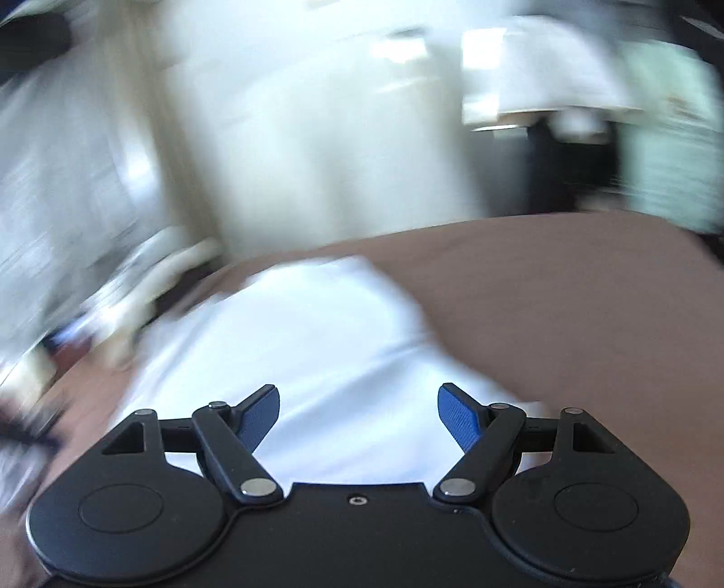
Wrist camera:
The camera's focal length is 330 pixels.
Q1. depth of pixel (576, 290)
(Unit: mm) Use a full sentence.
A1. Pixel (576, 290) is at a depth of 360 millimetres.

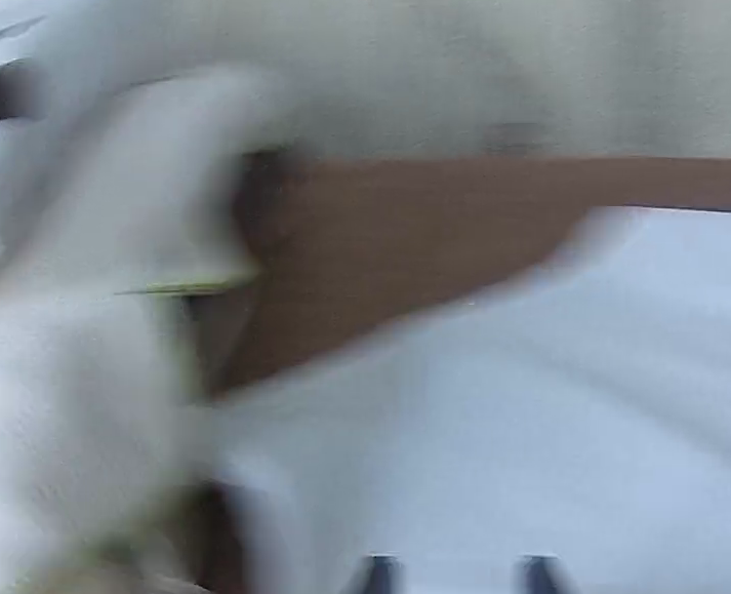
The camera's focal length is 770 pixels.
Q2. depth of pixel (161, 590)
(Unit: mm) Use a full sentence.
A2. Pixel (161, 590) is at a depth of 215 millimetres.

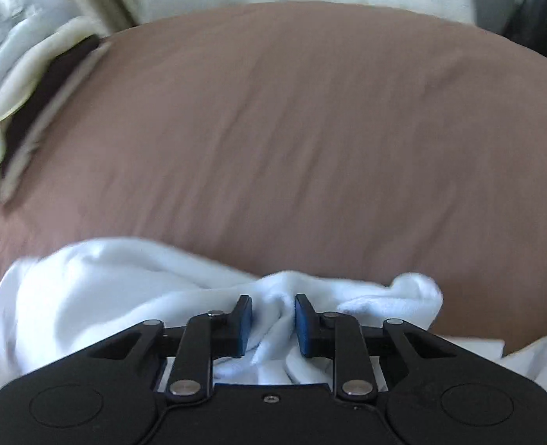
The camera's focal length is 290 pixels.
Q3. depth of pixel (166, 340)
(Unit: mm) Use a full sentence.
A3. Pixel (166, 340) is at a depth of 86 millimetres.

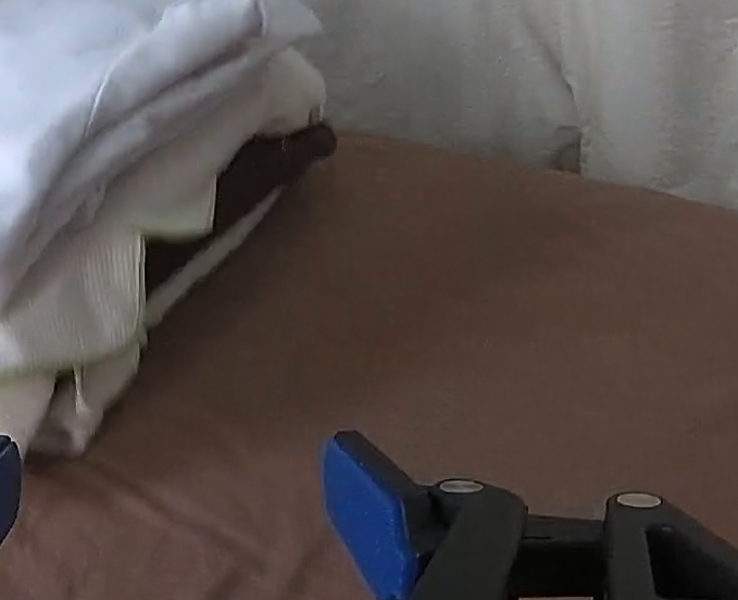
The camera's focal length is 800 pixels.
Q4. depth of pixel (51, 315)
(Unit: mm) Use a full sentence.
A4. Pixel (51, 315) is at a depth of 381 millimetres.

